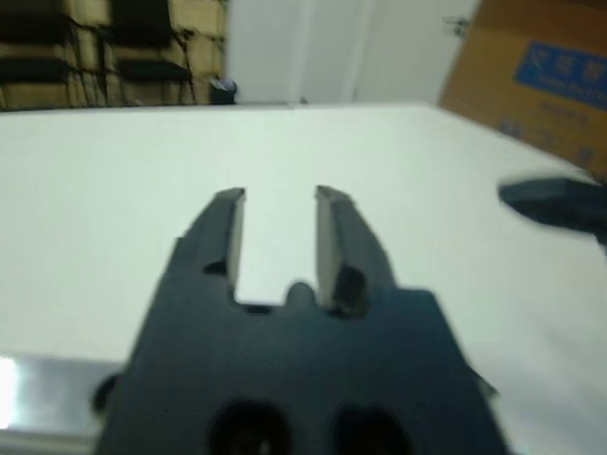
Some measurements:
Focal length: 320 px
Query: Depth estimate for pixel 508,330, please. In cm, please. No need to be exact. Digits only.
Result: 28
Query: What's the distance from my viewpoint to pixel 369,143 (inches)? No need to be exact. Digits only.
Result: 24
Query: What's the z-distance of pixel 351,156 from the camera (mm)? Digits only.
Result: 552
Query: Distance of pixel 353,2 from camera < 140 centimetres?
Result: no
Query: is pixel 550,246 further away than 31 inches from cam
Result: no
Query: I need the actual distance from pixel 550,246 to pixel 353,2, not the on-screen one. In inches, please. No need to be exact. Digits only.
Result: 122
